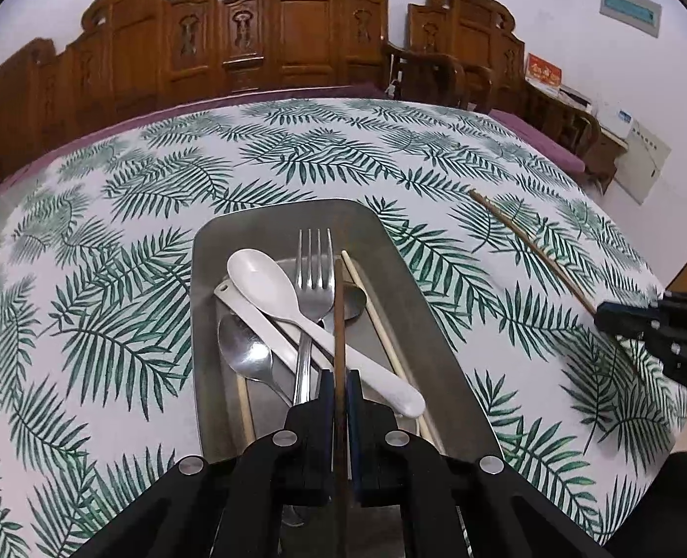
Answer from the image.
Q: The point at x=138, y=274 is how far from the camera? Reply in plain English.
A: The camera is 22.2cm from the point at x=138, y=274.
Q: distance camera the point at x=237, y=170
Reply in plain English.
A: Approximately 34.0cm.
Q: How far off is the point at x=588, y=298 from whoever took this picture? Reply in plain English.
A: The depth is 25.3cm.
Q: what depth is the point at x=481, y=417 at
Reply in plain English.
A: I'd estimate 11.8cm.
